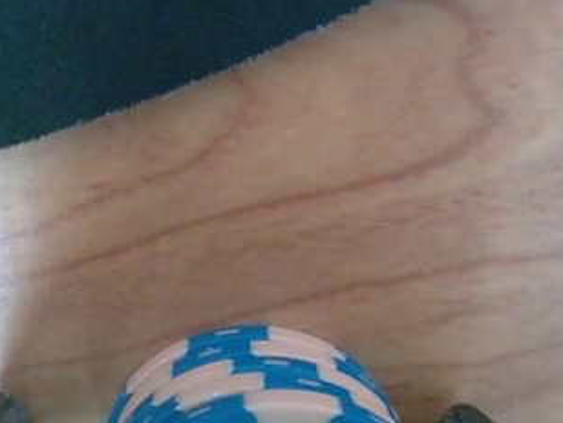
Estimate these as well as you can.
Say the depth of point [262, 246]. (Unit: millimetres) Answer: Depth: 89mm.
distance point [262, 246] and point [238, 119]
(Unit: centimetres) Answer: That's roughly 1.6cm.
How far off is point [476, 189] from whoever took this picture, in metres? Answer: It's 0.088m away.
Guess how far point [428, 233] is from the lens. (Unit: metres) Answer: It's roughly 0.090m from the lens.
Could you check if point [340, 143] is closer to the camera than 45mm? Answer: no
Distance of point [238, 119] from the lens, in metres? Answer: The depth is 0.083m.
